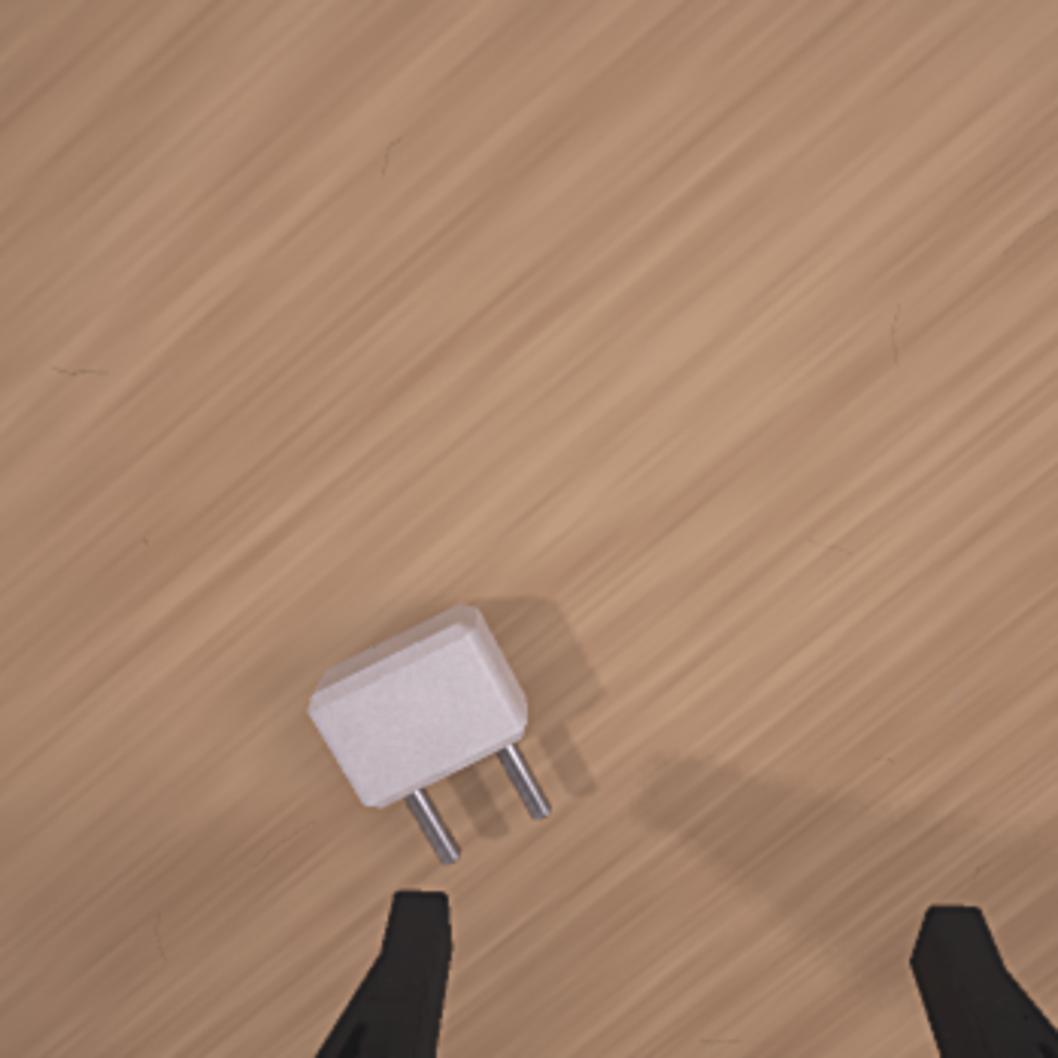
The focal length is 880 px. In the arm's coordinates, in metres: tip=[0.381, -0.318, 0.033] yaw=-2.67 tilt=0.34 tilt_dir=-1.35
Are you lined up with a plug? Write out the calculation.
Plug: at (425, 716)
Going straight down, the gripper lands at: (640, 783)
Error right in the image: about -0.041 m
Error up in the image: about 0.022 m
Image right, in the arm's axes = (cos(yaw), sin(yaw)) = (cos(-2.67), sin(-2.67)) = (-0.891, -0.454)
Image up, in the arm's axes = (-sin(yaw), cos(yaw)) = (0.454, -0.891)
Move = error right * image right + error up * image up = -0.041 * (-0.891, -0.454) + 0.022 * (0.454, -0.891) = (0.047, -0.001) m
New position = tip + move = (0.381, -0.318) + (0.047, -0.001) = (0.428, -0.319) m
Distance to move = sqrt(0.047^2 + (-0.001)^2) = 0.047 m
Lined up (within 0.02 m)? 0.047 >= 0.02, so no
